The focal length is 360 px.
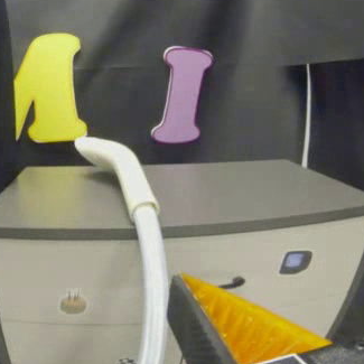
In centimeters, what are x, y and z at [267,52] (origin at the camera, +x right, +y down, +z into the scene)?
(28.7, -44.4, 104.0)

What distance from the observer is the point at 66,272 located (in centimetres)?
40.2

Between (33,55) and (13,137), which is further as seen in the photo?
(33,55)

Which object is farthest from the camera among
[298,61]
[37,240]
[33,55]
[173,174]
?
[298,61]

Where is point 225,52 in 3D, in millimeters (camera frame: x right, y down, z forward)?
(149, -435, 1018)

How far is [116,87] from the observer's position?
941 mm

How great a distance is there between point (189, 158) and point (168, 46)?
373mm

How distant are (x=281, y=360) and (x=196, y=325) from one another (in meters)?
0.040

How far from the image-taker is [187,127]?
103.1 centimetres

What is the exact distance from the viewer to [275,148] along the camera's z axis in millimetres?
1113

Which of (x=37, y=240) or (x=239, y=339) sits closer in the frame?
(x=239, y=339)

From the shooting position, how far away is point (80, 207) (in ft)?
1.483

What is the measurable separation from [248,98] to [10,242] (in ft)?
2.852

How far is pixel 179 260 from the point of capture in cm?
42.8

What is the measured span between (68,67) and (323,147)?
32.57 inches

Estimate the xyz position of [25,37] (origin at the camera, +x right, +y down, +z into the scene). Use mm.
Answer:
(-407, -446, 830)

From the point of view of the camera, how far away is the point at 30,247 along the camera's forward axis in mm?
381

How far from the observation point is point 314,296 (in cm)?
50.2

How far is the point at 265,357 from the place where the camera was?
91 mm

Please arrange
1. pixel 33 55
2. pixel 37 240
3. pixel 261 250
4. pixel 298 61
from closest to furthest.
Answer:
pixel 37 240, pixel 261 250, pixel 33 55, pixel 298 61

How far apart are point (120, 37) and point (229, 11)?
1.208 feet

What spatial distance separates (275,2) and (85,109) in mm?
734
